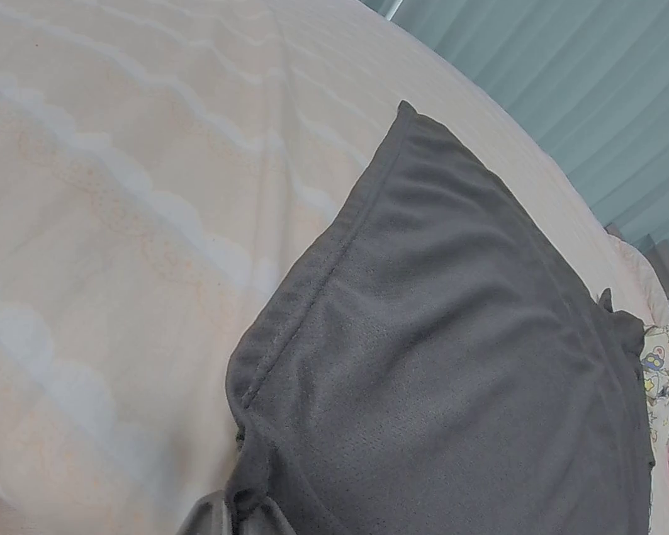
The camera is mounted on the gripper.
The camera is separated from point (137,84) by 16.4 centimetres.
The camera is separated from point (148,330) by 9.3 centimetres.
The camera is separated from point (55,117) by 11.8 centimetres.
